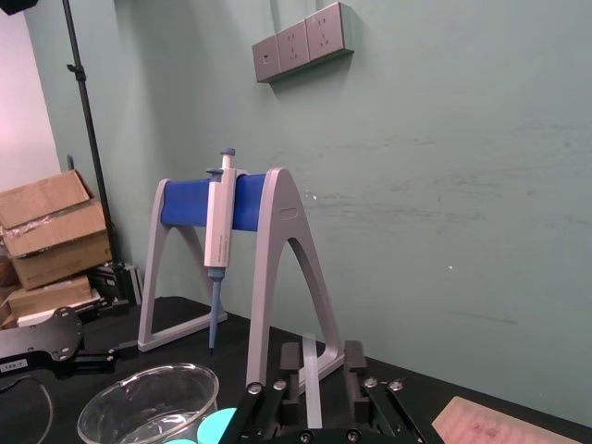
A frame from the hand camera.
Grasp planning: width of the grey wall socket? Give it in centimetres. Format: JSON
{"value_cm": 9.4}

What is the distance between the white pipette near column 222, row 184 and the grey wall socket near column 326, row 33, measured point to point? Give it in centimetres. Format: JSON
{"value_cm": 45.3}

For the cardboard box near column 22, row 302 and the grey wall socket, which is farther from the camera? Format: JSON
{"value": "cardboard box"}

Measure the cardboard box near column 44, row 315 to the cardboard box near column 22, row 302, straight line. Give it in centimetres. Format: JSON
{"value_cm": 12.3}

